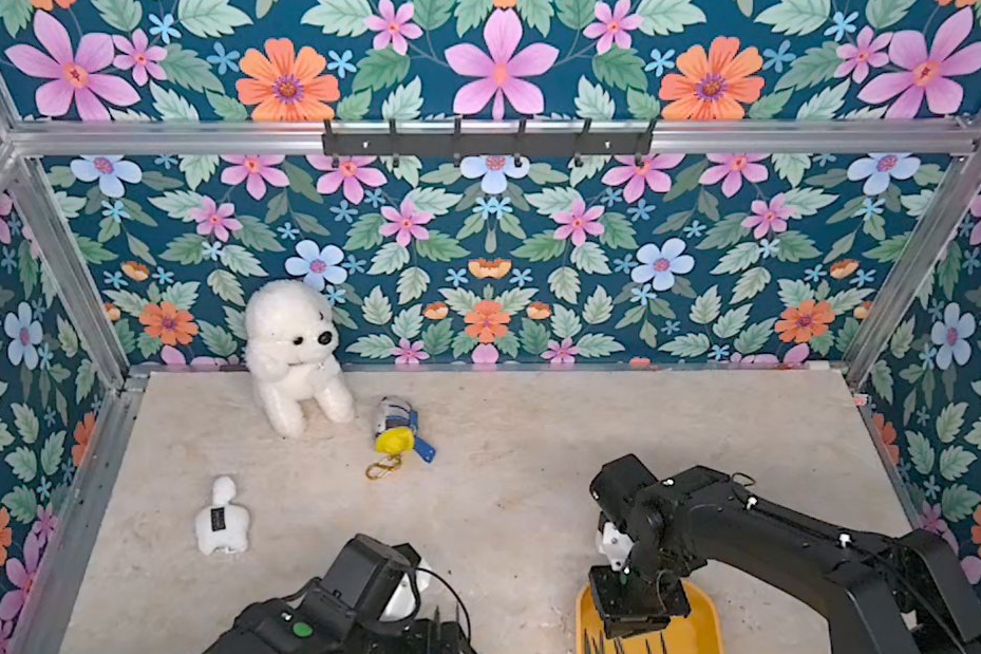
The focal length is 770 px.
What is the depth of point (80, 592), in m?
0.992
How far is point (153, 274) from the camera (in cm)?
113.0
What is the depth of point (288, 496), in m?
1.086
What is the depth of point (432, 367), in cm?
126.1
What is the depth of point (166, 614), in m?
0.973
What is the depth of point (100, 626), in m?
0.956
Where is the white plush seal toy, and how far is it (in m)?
(291, 336), 1.028 m
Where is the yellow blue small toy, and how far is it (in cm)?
(394, 427), 109.6 cm
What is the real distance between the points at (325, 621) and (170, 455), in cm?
57.1
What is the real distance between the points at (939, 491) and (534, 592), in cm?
59.1
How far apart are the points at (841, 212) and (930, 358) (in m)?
0.245
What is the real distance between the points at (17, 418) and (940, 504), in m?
1.261
